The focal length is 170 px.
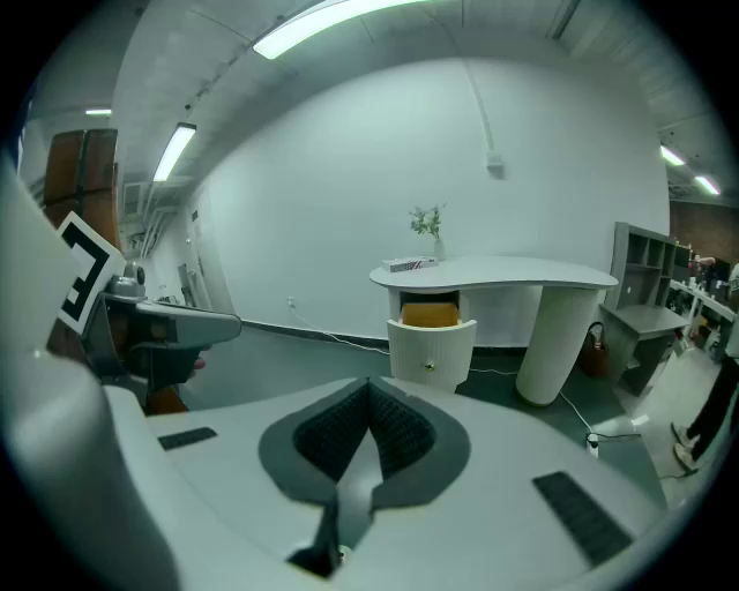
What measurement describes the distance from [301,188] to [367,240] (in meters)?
0.712

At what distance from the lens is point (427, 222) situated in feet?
2.733

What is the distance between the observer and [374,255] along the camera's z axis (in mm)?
1212

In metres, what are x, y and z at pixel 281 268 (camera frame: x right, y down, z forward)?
(-0.853, -0.246, 1.579)

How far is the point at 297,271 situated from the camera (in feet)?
4.987

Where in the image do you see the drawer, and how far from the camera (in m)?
(432,334), 0.428 m

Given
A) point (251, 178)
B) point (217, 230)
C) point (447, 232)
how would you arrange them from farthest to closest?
1. point (217, 230)
2. point (251, 178)
3. point (447, 232)

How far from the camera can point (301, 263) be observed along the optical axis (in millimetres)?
1468

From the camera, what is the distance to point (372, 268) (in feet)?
4.105

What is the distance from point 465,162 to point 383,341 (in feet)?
4.587

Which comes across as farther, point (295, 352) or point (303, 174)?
point (295, 352)

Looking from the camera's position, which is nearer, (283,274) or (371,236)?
(371,236)

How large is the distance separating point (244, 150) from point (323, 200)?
1.271 m

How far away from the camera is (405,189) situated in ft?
3.256

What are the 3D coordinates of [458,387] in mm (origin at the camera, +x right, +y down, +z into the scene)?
(574, 599, 966)

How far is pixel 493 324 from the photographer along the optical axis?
106.1cm

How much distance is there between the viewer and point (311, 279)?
1.489 m

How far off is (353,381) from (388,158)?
4.147 ft

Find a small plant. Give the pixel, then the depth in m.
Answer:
[430,227], 0.900 m
